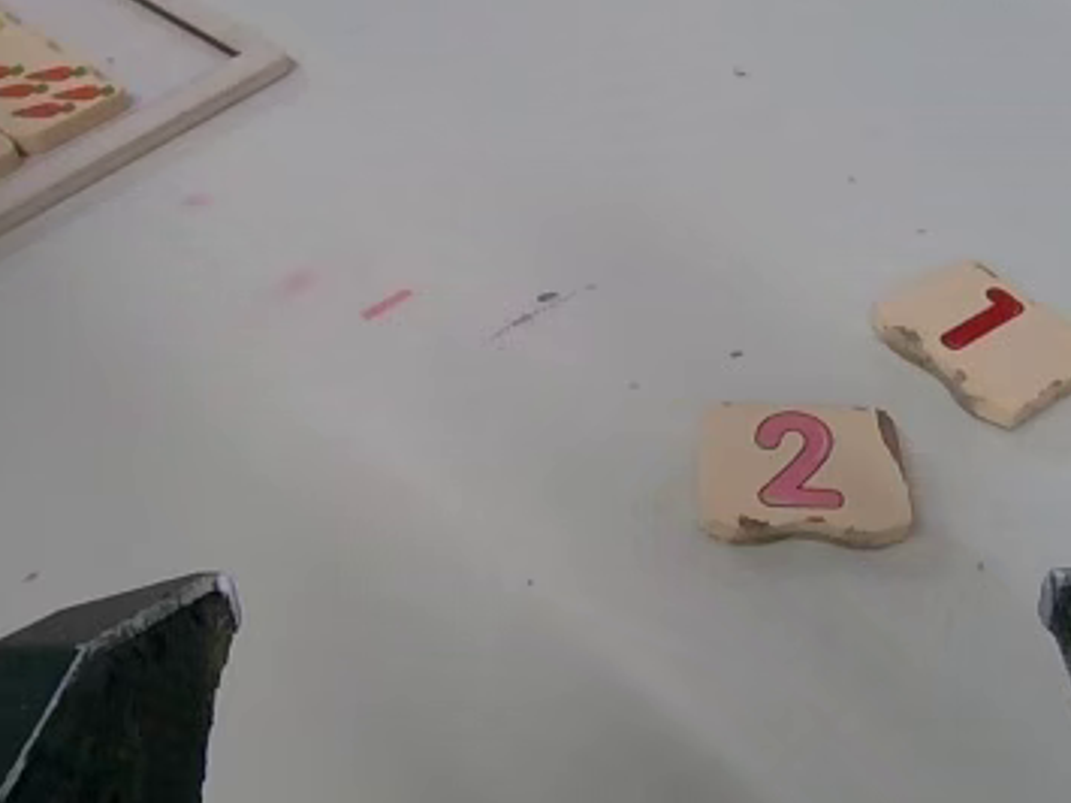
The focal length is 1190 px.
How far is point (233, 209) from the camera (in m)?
0.251
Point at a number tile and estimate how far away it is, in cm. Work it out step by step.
Location: (1000, 348)
Endpoints: (917, 282), (1057, 397)
Span in pixels = √((1057 − 917)² + (397 − 282)²) = 181 px
Physical span ≈ 3.5 cm
Depth = focal length × physical span / span in pixels = 1190 × 3.5 / 181 = 23.0 cm
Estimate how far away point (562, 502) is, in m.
0.202
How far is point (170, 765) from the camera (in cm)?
8.7
